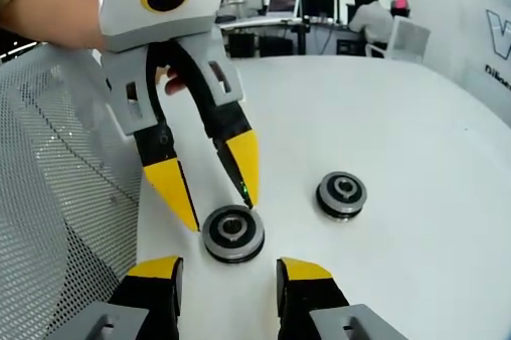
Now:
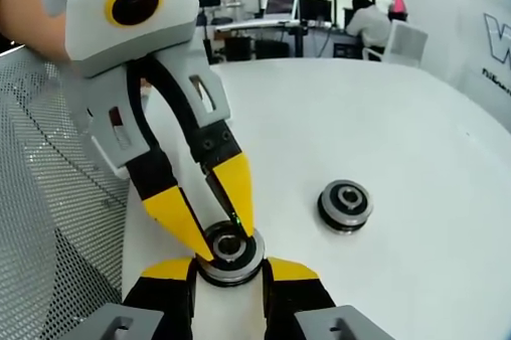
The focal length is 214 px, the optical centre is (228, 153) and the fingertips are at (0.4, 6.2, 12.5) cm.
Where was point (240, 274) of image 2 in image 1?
[242, 251]
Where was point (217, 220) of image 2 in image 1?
[224, 204]
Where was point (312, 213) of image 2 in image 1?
[310, 201]
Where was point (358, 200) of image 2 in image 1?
[353, 190]
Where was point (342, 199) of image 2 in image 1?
[338, 189]
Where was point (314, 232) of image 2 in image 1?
[312, 218]
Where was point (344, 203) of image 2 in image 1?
[340, 192]
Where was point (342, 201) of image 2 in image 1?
[338, 191]
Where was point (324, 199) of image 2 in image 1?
[321, 189]
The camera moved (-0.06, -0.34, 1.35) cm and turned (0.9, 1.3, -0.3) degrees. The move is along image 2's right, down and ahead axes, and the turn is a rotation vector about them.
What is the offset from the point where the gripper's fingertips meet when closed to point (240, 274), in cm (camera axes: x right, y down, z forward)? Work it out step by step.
Match in image 1: (242, 251)
Lens distortion: too large to triangulate
Estimated depth ≈ 10.6 cm
Right of the camera ≈ 0.7 cm
Down from the camera ≈ 6.8 cm
From the fingertips = (right, down, depth) - fingertips = (0.7, 6.8, 10.6) - (0.4, 6.2, 12.5) = (0.3, 0.6, -1.9) cm
Between the fingers? yes
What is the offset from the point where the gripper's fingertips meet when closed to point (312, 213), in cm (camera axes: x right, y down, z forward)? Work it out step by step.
Match in image 1: (310, 201)
Lens distortion: small
Without the rotation = (310, 201) rotated by (-0.9, -1.3, 0.3) degrees = (305, 205)
Shift in y = 205 - 213 = -8 px, too small to triangulate
Estimated depth ≈ 15.3 cm
Right of the camera ≈ 6.5 cm
Down from the camera ≈ 4.7 cm
From the fingertips = (right, down, depth) - fingertips = (6.5, 4.7, 15.3) - (0.4, 6.2, 12.5) = (6.1, -1.5, 2.8) cm
Between the fingers? no
